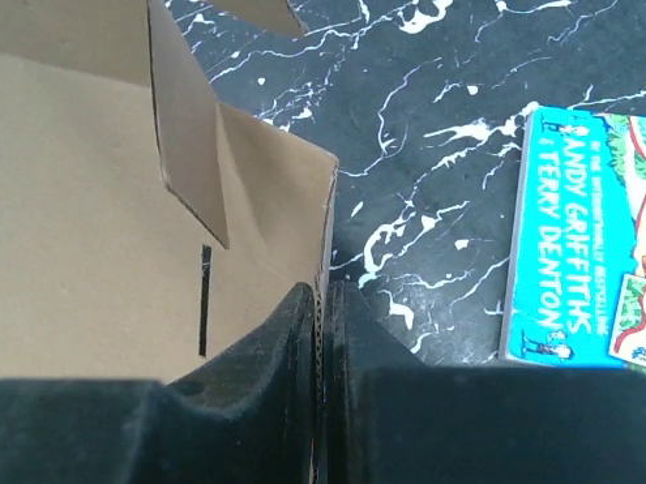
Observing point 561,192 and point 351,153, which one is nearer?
point 561,192

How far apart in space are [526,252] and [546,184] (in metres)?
0.04

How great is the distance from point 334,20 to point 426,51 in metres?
0.06

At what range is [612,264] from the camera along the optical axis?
8.90 inches

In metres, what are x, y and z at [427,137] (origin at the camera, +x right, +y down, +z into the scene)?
(0.059, -0.059, 0.285)

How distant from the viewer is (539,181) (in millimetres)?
243

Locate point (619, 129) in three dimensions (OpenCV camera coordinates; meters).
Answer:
(0.146, -0.055, 0.243)

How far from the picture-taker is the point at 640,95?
0.27 metres

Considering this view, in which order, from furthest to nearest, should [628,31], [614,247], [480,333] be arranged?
[628,31]
[480,333]
[614,247]

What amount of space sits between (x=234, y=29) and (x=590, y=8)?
0.705 feet

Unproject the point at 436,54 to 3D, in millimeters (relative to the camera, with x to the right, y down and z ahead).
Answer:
(67, -110, 296)

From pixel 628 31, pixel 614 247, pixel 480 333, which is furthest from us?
pixel 628 31

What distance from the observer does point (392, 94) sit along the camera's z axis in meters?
0.29

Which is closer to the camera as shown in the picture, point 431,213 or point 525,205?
point 525,205

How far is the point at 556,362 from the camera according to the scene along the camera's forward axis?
217mm

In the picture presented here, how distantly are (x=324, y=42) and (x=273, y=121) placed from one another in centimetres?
5.9

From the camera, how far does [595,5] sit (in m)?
0.28

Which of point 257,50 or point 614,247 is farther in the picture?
point 257,50

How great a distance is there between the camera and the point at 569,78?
0.909 feet

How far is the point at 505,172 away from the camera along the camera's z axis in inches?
10.70

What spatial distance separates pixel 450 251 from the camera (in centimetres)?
26.8

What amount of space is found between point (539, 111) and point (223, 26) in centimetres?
20.2

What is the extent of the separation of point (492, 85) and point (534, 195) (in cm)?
7.9
